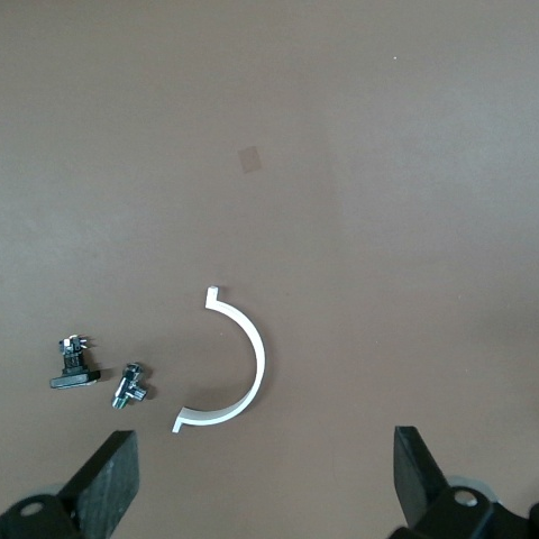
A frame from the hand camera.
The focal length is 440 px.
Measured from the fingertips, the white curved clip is 437 mm away.
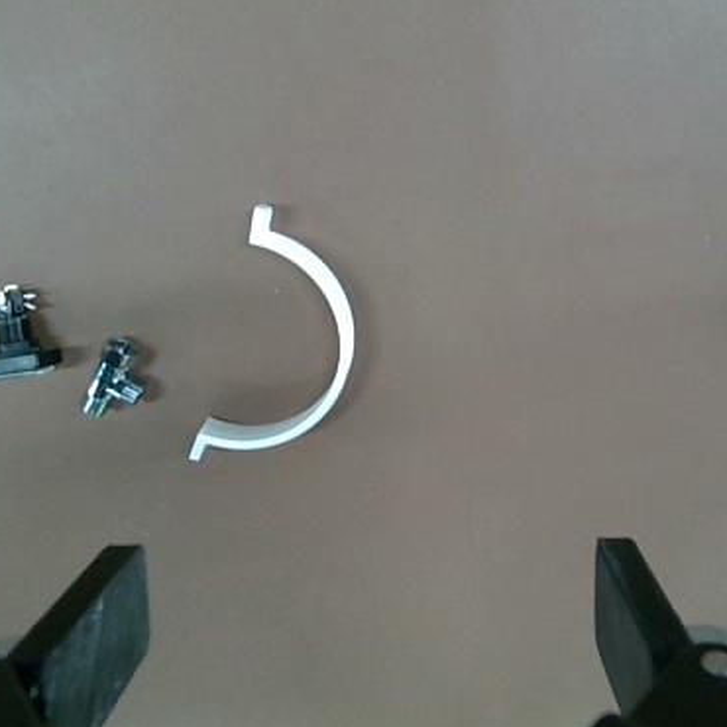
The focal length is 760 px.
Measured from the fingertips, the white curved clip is 423 mm away.
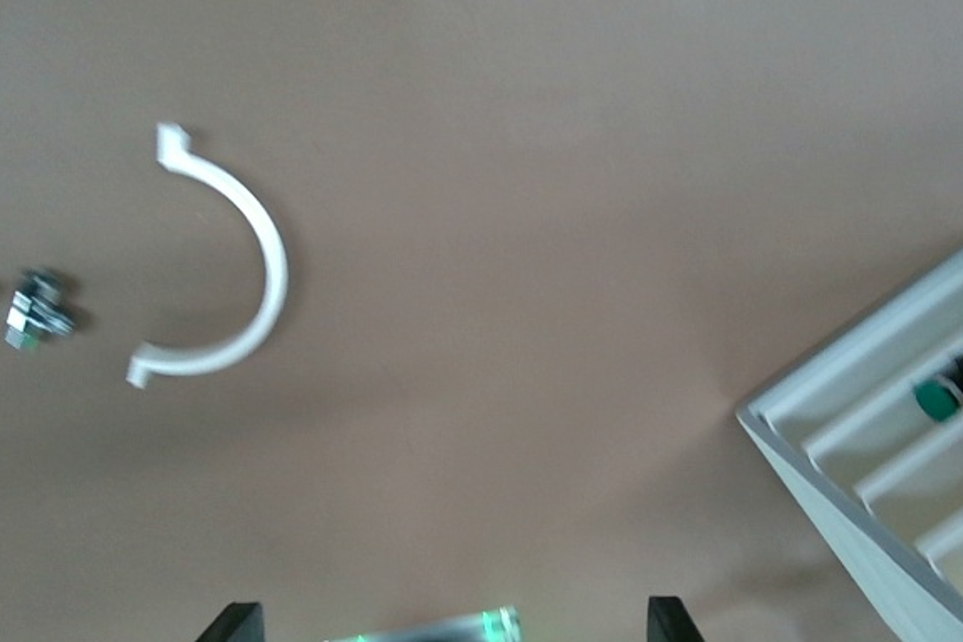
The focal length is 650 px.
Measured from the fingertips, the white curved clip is 409 mm away.
